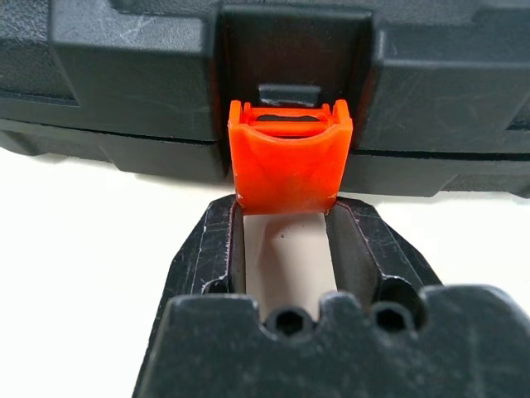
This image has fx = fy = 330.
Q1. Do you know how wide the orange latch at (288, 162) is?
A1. 1.1 inches

